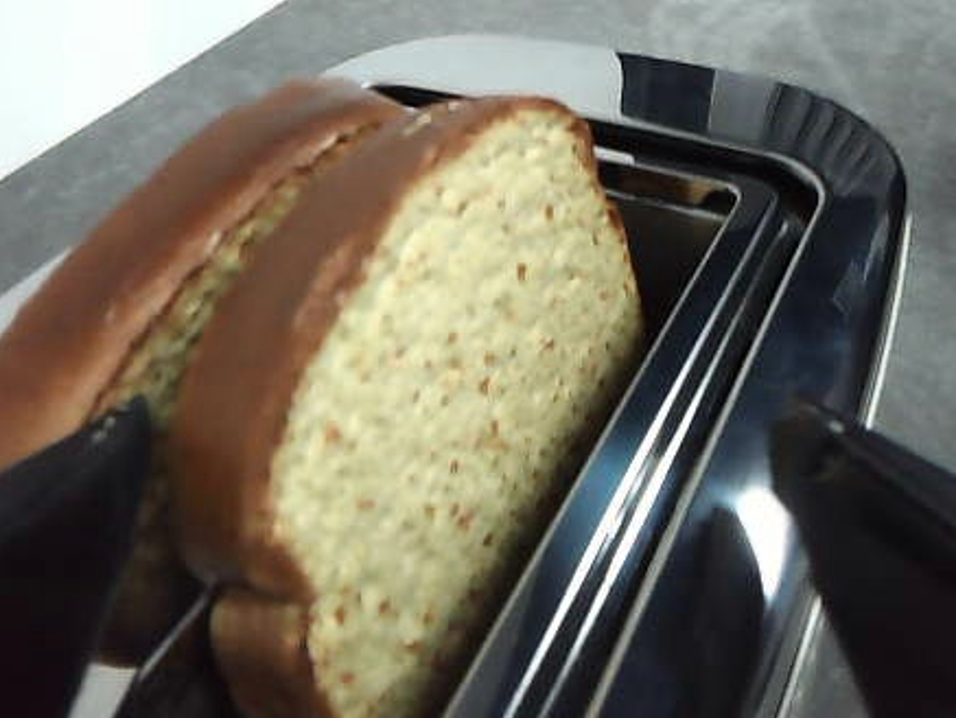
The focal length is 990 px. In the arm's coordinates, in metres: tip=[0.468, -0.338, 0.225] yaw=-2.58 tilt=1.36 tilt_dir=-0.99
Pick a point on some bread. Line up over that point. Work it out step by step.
Bread: at (471, 357)
Going straight down, the gripper lands at: (488, 572)
Gap right in the picture ~ 0.001 m
Gap up in the picture ~ 0.023 m
Picture right, in the arm's axes = (cos(yaw), sin(yaw)) = (cos(-2.58), sin(-2.58)) = (-0.846, -0.533)
Picture up, in the arm's axes = (-sin(yaw), cos(yaw)) = (0.533, -0.846)
Move = gap right * picture right + gap up * picture up = 0.001 * (-0.846, -0.533) + 0.023 * (0.533, -0.846) = (0.011, -0.020) m
New position = tip + move = (0.468, -0.338) + (0.011, -0.020) = (0.479, -0.358) m
Length of the move = sqrt(0.011**2 + (-0.020)**2) = 0.023 m
Lined up before moving (within 0.02 m)? 0.023 >= 0.02, so no
